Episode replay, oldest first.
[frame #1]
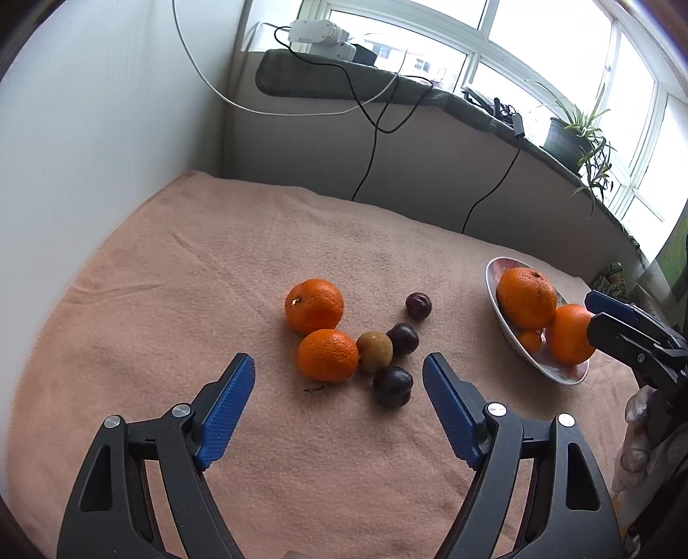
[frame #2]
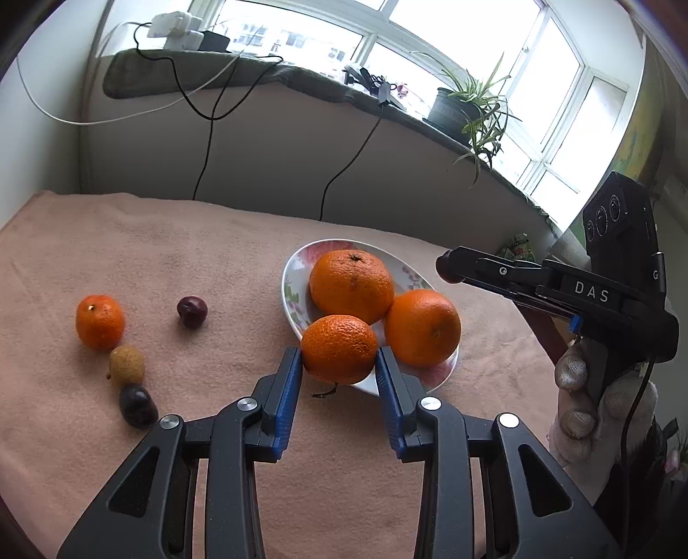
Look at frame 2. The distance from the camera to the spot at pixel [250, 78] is 11.3 inches.
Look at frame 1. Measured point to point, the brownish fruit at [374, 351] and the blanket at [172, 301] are 6.0 inches apart.
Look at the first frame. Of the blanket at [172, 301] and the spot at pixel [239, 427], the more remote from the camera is the blanket at [172, 301].
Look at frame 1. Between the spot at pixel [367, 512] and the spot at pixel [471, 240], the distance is 14.7 inches.
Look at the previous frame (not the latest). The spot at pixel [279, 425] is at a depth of 5.2 inches.
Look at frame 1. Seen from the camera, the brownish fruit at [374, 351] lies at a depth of 6.5 inches.
